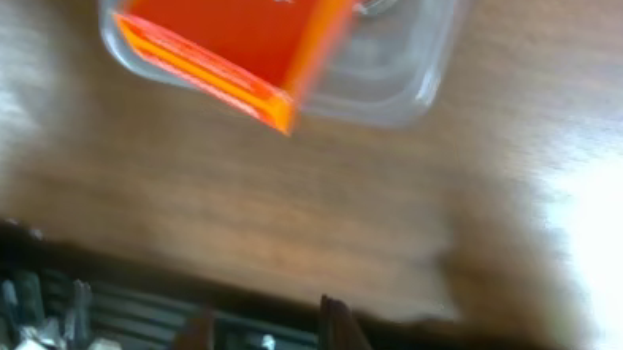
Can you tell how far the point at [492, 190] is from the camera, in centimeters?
32.4 cm
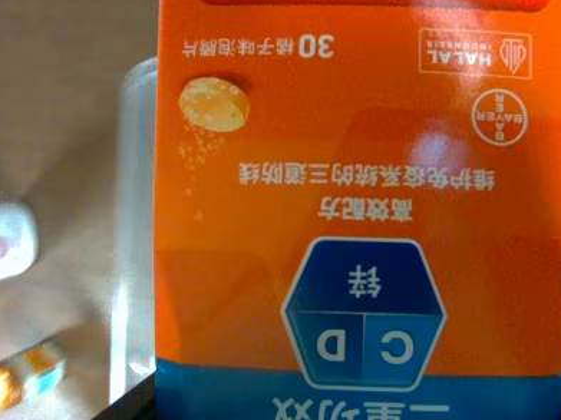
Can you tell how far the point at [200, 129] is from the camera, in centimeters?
6.9 cm
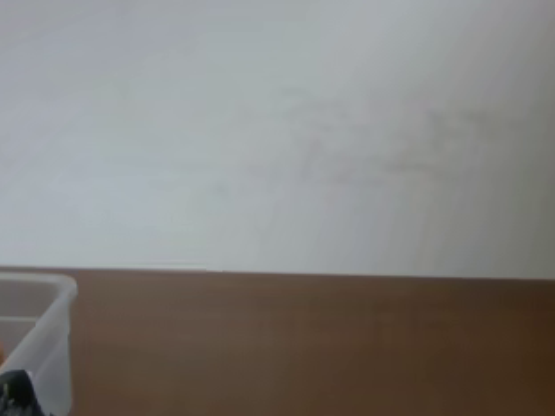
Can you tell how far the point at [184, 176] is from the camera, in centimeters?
63.2 cm
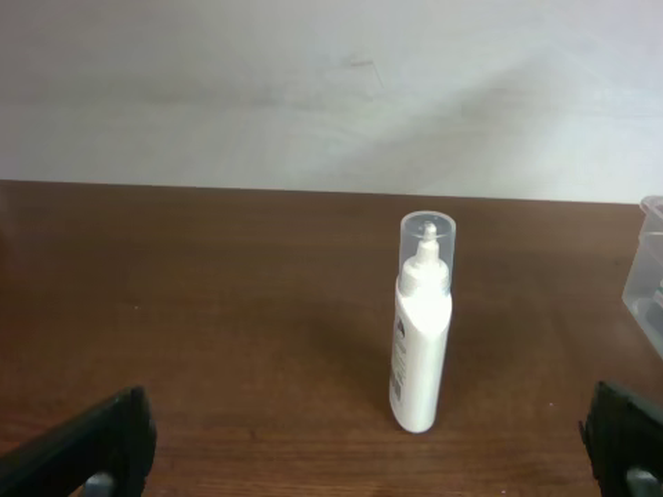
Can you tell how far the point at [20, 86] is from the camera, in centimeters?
60.6 cm
